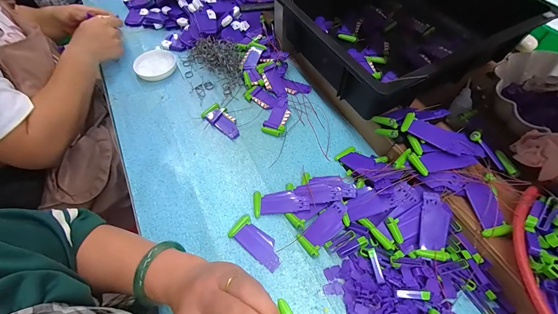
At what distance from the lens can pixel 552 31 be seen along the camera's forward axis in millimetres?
577

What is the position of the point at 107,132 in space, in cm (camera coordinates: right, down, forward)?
(-44.2, -6.4, 66.8)

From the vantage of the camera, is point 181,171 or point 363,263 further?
point 181,171

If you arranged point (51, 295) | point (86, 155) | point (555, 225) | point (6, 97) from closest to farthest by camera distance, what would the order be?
point (51, 295)
point (555, 225)
point (6, 97)
point (86, 155)

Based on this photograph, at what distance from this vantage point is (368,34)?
0.555 meters

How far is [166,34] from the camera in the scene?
689 mm

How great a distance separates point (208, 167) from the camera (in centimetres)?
47.1

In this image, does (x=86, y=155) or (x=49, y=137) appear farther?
(x=86, y=155)

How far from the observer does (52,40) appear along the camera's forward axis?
26.19 inches

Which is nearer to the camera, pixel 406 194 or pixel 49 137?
pixel 406 194

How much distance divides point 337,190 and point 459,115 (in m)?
0.233

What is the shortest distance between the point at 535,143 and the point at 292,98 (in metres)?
0.393

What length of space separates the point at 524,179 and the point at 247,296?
0.408 m

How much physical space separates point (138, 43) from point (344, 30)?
520 millimetres

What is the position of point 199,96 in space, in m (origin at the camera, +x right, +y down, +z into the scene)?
(-0.172, -0.131, 0.564)

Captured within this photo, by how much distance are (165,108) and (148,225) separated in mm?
252

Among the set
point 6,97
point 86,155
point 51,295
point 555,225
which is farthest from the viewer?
point 86,155

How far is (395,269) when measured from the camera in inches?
14.20

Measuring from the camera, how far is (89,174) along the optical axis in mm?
656

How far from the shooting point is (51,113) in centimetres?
47.8

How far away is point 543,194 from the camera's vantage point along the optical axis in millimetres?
345

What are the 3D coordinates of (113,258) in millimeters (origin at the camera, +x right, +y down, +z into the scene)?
(-207, 127, 325)

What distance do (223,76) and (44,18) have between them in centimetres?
46.8
